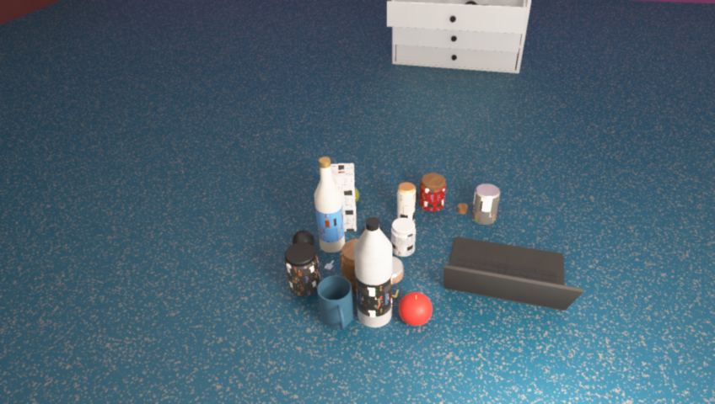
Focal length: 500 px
The depth of the bottle located at x=373, y=275 is 1.14 m.
The direct distance between the can located at x=406, y=201 and the bottle located at x=373, y=275 works out to 0.41 m.
The range offset of point x=342, y=169 beyond point x=561, y=300 is 0.26 m.
For point x=369, y=289 versus the laptop located at x=509, y=265, closer to the camera is point x=369, y=289.
From the lens, the can located at x=406, y=201 is about 1.50 m away.
The z-distance from the camera to point x=330, y=191 is 1.35 m.
The direct distance between point x=561, y=300 and the laptop located at x=509, y=265 works out to 0.21 m.
In this image, the depth of point x=365, y=302 is roughly 1.21 m.
